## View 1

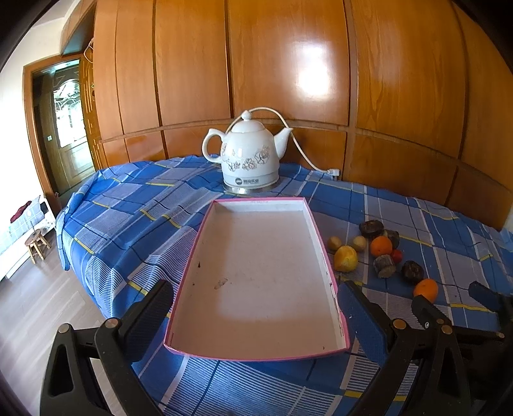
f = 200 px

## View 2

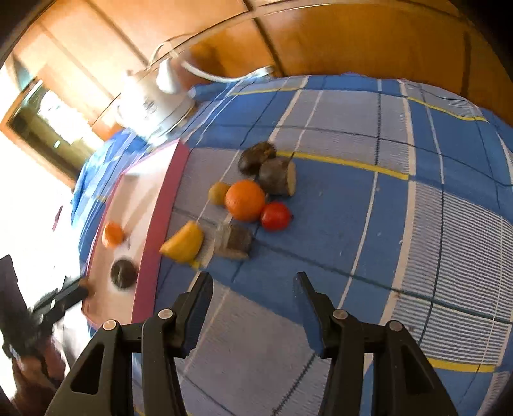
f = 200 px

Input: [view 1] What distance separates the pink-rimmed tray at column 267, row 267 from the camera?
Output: I'd estimate 28.5 cm.
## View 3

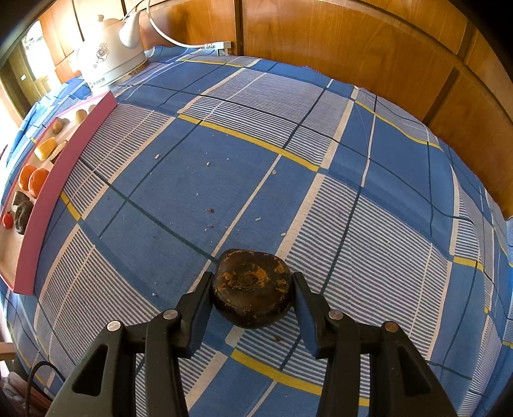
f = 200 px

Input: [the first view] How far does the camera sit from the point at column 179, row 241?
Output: The camera is 32.4 cm from the point at column 179, row 241.
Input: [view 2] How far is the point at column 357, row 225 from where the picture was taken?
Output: Roughly 15.6 cm.
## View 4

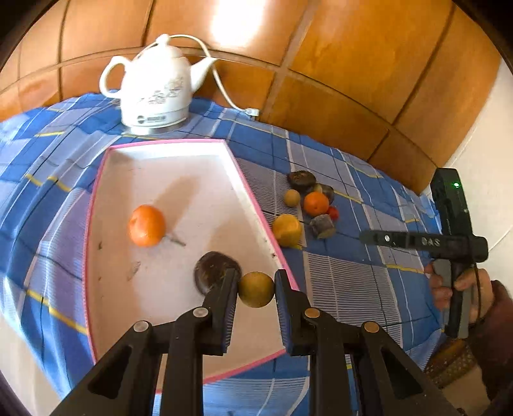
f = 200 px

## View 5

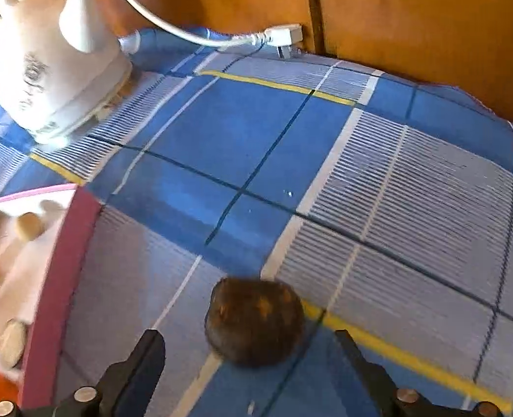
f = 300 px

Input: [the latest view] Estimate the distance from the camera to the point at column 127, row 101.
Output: Estimated at 29.8 cm.
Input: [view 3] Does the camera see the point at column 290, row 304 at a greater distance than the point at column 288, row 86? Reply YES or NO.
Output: NO
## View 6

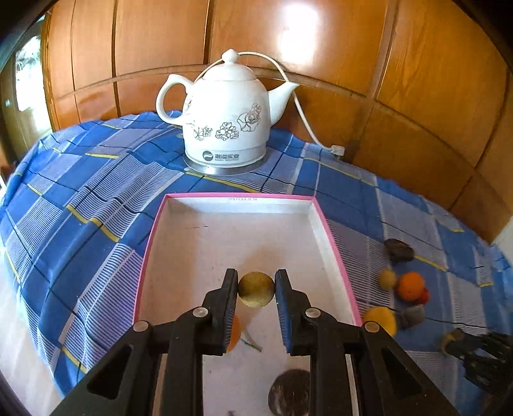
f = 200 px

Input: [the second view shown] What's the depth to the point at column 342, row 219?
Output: Estimated at 16.3 cm.
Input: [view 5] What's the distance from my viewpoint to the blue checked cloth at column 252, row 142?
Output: I'd estimate 21.9 cm.
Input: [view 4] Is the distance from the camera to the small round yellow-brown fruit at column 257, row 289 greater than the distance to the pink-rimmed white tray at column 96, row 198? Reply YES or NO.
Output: NO
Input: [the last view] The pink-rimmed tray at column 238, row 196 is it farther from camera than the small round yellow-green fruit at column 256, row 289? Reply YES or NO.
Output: YES
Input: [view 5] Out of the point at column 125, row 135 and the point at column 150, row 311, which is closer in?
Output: Closer: the point at column 150, row 311
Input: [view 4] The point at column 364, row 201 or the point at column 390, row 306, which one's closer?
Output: That would be the point at column 390, row 306.
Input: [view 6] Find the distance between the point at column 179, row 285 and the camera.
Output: Its depth is about 17.8 cm.
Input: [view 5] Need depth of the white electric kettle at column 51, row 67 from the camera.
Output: 21.7 cm from the camera.
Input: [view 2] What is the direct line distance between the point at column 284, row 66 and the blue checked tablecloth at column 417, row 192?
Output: 36.4 cm or so.
